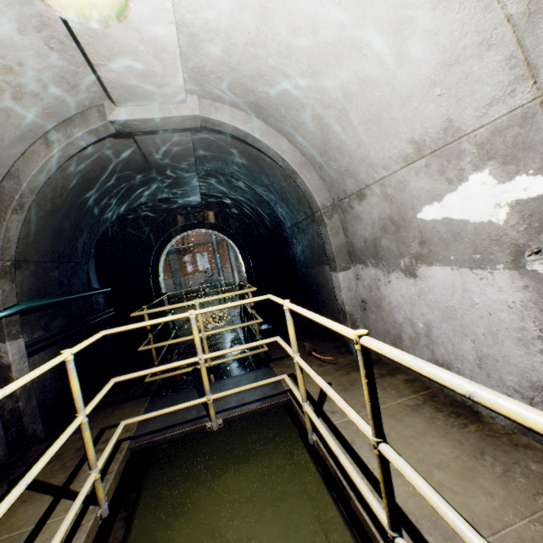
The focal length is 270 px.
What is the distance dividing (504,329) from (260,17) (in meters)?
3.12

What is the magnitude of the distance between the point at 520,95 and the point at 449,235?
3.33 feet

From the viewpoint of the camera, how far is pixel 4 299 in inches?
122

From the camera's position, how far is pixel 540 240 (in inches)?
65.5

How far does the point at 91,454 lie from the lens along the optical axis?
2.11m

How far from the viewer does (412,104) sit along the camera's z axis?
2.10 m

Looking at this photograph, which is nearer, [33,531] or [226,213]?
[33,531]

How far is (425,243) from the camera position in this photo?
2.54 meters

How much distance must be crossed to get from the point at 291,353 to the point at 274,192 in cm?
380

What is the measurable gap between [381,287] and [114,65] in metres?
3.69

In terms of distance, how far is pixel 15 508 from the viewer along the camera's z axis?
2.26 meters

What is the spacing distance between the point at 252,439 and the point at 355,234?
133 inches

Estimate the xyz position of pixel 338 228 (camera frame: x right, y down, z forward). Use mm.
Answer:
(975, -620, 3926)

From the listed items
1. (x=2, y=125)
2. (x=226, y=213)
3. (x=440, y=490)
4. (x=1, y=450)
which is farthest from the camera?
(x=226, y=213)

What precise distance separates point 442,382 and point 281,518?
3013mm

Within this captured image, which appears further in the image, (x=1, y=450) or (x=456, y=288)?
(x=1, y=450)

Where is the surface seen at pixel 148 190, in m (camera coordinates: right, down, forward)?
(-2.94, -1.94, 6.51)

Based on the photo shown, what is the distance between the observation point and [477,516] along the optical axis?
60.8 inches

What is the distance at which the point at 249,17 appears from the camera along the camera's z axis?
227cm

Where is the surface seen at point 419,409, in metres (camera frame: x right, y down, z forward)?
(1.39, 1.30, 2.55)

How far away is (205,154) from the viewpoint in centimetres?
521

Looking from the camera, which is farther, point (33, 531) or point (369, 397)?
point (33, 531)

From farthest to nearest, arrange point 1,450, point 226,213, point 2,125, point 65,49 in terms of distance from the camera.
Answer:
point 226,213 → point 1,450 → point 2,125 → point 65,49
